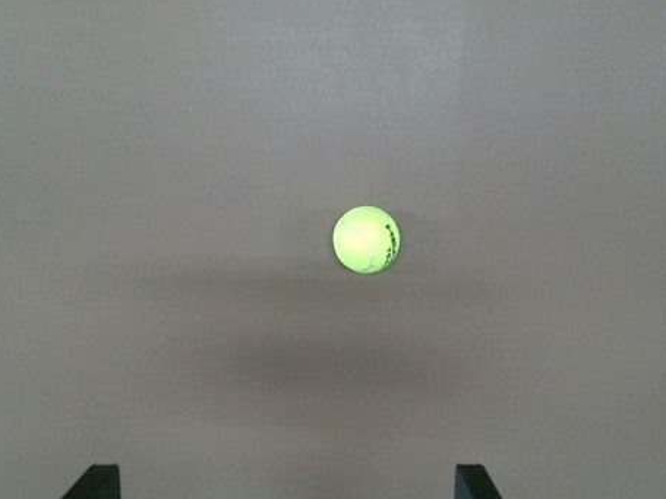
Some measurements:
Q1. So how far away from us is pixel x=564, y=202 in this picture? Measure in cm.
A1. Its depth is about 58.4 centimeters.

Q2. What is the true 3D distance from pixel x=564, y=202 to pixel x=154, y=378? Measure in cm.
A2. ~48.0 centimeters

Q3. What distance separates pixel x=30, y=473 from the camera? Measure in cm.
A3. Close to 65.6 centimeters.

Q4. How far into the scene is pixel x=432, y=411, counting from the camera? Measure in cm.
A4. Roughly 62.9 centimeters from the viewpoint.

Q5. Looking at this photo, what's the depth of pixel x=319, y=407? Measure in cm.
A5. I'd say 63.2 centimeters.

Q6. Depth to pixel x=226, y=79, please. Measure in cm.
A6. Maybe 57.0 centimeters.

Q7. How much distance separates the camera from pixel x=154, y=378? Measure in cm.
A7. 63.0 centimeters from the camera.

